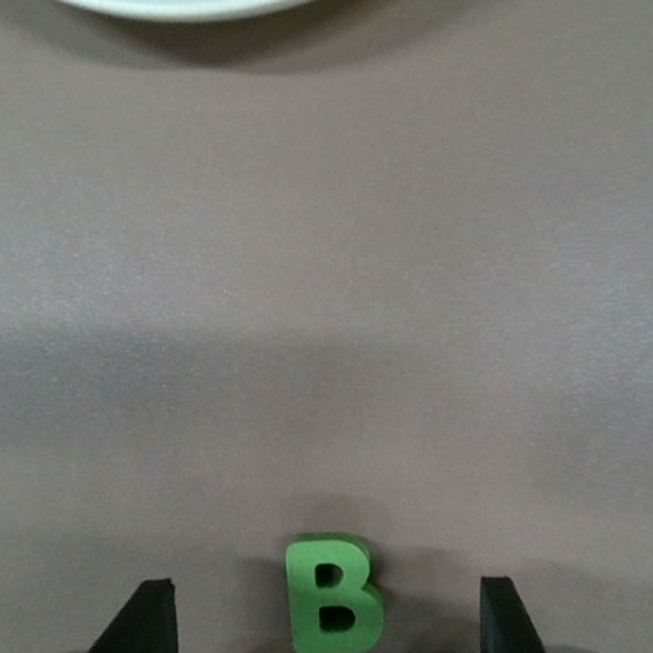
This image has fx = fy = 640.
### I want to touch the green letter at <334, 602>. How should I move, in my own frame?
right by 0.2 centimeters, down by 0.4 centimeters, forward by 0.5 centimeters

